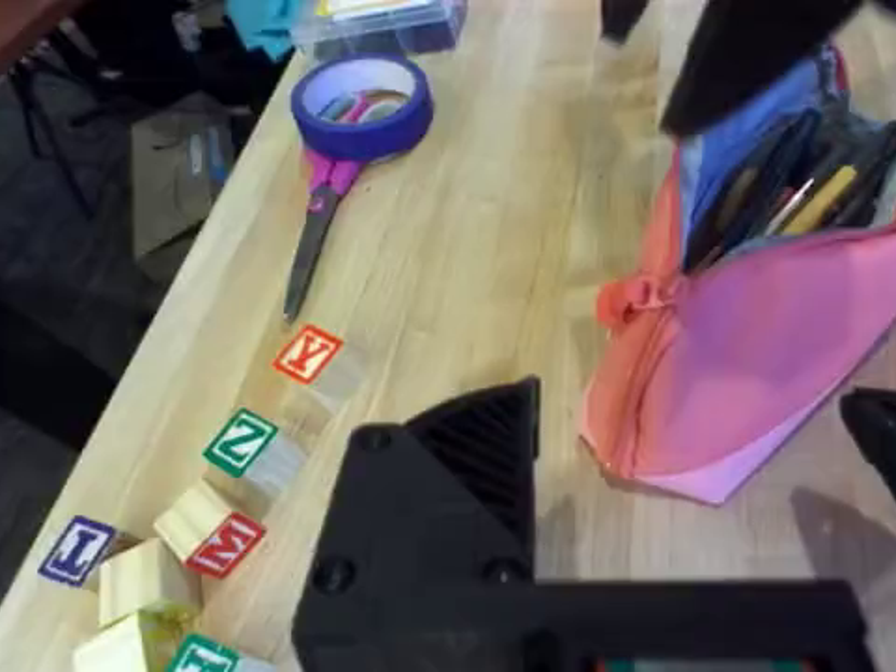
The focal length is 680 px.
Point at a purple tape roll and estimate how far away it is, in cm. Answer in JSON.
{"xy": [368, 140], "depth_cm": 46.1}
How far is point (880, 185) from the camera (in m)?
0.319
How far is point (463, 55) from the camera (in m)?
0.536
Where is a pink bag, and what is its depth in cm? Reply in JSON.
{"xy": [742, 336], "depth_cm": 26.1}
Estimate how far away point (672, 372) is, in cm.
25.7
